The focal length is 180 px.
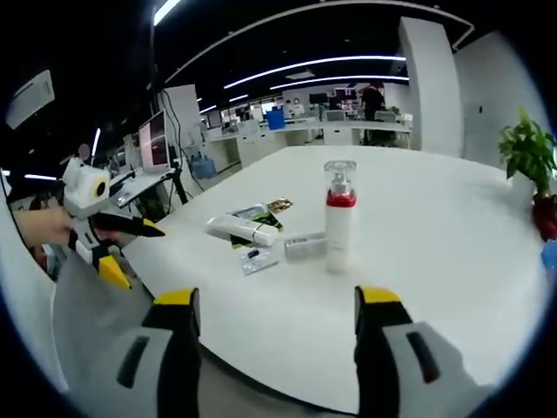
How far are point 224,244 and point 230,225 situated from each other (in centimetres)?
4.5

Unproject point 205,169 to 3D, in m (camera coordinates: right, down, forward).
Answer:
(-1.438, -0.776, 3.453)

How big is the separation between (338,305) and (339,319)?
0.02 meters

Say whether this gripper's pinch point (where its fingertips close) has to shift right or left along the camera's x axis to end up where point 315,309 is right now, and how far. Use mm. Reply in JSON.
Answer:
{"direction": "right", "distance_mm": 41}

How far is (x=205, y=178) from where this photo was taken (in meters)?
3.54

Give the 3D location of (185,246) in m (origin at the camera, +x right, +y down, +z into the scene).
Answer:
(-0.221, 0.093, 0.399)

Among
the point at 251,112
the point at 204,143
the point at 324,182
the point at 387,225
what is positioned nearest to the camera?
the point at 387,225

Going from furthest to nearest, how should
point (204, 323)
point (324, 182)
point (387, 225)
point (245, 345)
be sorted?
point (324, 182) > point (387, 225) > point (204, 323) > point (245, 345)

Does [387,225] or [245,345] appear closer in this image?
[245,345]

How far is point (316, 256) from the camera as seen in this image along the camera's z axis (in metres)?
0.31

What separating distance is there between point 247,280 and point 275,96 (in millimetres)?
5889

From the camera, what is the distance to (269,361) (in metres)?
0.16

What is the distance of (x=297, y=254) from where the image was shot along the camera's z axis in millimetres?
321

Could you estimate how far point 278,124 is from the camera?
284.7 centimetres

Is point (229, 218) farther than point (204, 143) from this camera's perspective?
No

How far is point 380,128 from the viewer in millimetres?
1937

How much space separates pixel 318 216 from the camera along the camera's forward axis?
0.42 meters

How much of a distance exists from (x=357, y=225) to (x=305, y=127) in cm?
254.7

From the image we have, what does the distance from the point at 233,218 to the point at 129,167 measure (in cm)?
134.9

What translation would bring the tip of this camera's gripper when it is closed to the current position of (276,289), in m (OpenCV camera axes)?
(-0.012, 0.070, 0.133)

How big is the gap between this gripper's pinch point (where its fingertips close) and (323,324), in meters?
0.13

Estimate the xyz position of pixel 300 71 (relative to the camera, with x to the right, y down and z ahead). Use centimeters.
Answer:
(73.7, -421.3, 448.9)

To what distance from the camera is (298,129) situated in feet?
8.37

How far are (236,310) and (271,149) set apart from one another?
9.053ft

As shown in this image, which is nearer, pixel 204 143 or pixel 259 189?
pixel 259 189

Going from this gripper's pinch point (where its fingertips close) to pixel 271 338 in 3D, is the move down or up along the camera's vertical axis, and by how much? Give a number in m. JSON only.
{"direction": "down", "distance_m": 0.110}

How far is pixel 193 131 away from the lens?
362.2 centimetres
